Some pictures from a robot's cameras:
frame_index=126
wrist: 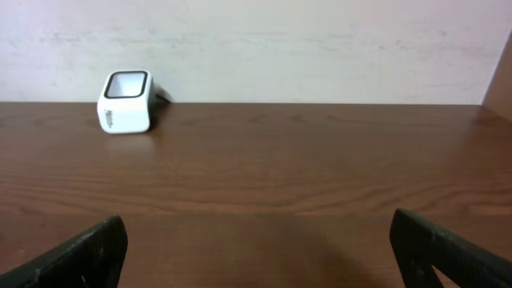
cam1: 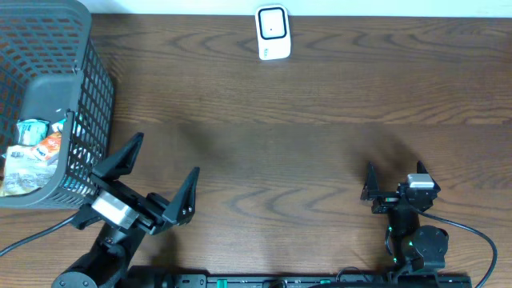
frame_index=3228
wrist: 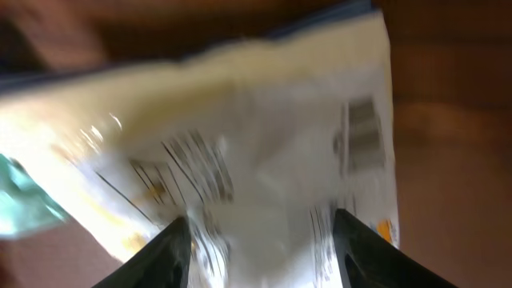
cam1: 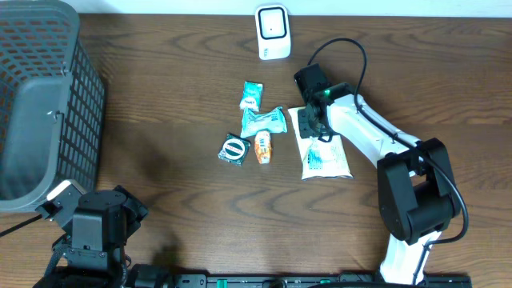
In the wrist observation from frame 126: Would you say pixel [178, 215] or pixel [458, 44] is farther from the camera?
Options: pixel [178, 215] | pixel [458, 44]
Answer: pixel [458, 44]
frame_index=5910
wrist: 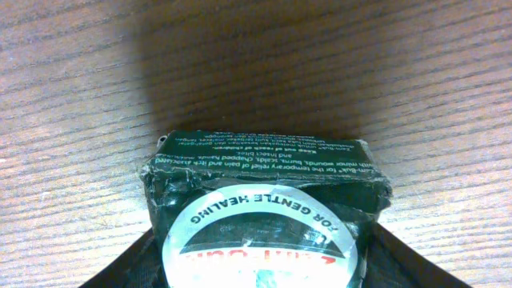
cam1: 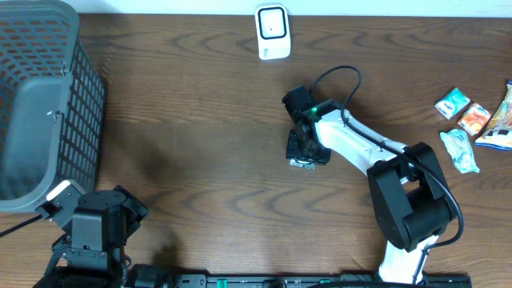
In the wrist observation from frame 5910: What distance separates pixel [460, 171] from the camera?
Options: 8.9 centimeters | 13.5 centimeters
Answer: 8.9 centimeters
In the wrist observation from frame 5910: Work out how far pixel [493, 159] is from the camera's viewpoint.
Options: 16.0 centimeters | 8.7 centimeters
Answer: 8.7 centimeters
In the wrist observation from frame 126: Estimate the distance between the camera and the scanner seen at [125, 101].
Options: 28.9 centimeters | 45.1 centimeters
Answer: 45.1 centimeters
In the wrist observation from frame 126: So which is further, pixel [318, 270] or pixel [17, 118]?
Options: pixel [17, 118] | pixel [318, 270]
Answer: pixel [17, 118]
